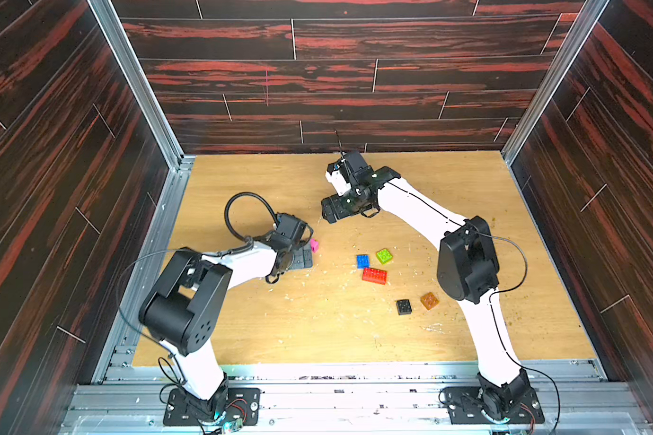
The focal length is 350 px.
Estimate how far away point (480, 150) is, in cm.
124.6
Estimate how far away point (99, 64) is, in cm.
86.1
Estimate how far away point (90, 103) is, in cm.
82.4
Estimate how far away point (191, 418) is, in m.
0.732
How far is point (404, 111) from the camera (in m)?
1.094
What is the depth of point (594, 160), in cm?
85.1
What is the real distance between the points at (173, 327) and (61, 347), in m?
0.462
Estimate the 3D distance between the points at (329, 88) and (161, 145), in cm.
59.9
